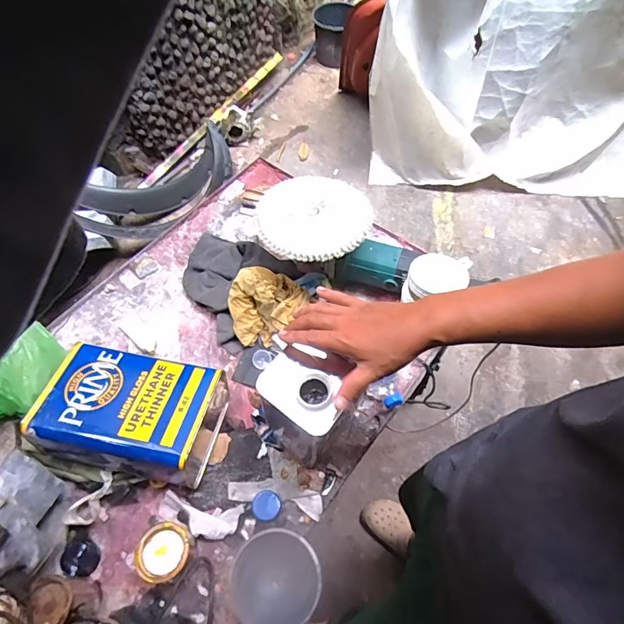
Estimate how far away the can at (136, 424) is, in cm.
68.2
